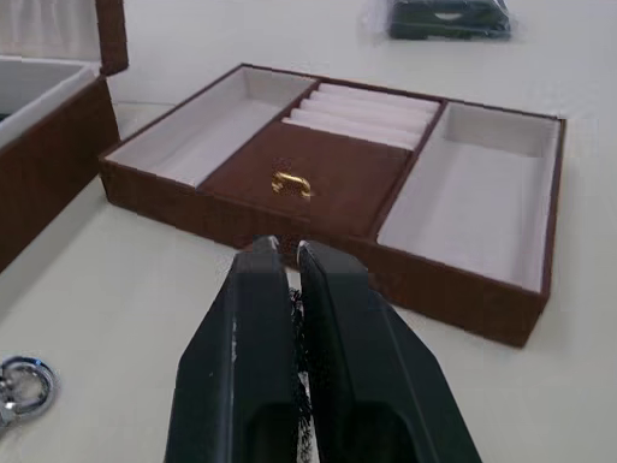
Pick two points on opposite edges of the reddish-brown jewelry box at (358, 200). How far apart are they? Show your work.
Physical span ≈ 20.9 cm
Endpoints: (103, 156), (553, 234)
Apparent span = √((553 - 103)² + (234 - 156)²) = 457 px
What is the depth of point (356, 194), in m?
0.21
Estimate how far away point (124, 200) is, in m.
0.25
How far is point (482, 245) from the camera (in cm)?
22.0
